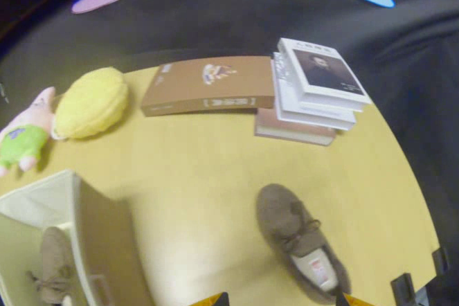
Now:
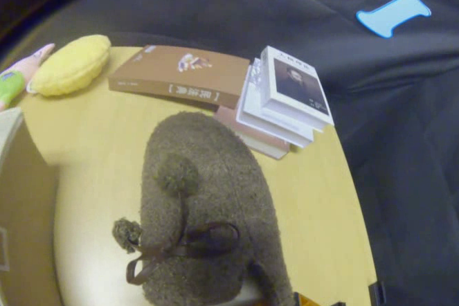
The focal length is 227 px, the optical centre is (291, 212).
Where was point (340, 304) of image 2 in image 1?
[406, 275]
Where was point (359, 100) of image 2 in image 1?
[388, 68]
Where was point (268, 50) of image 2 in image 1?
[284, 41]
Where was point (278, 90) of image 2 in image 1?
[309, 82]
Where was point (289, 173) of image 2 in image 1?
[341, 157]
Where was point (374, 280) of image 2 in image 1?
[436, 246]
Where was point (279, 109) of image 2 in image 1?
[315, 99]
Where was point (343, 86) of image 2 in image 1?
[368, 58]
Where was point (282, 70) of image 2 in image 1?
[305, 59]
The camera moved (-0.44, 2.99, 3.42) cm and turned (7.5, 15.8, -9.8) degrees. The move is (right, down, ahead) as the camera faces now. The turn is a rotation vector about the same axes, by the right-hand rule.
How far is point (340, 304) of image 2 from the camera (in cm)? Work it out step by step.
Same point in image 1: (406, 275)
Lens distortion: too large to triangulate
Depth by eye ≈ 42.7 cm
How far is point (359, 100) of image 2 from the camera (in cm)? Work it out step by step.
Same point in image 1: (388, 68)
Lens distortion: too large to triangulate
Depth by eye ≈ 86.9 cm
